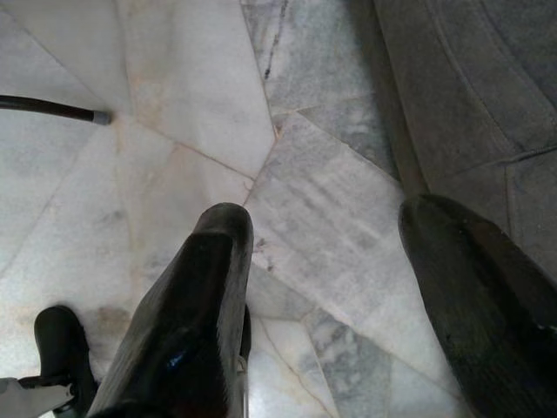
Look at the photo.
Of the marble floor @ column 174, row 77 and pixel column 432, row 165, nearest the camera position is pixel column 432, row 165.
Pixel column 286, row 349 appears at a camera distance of 649 mm.
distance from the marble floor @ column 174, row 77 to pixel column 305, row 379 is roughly 627 mm
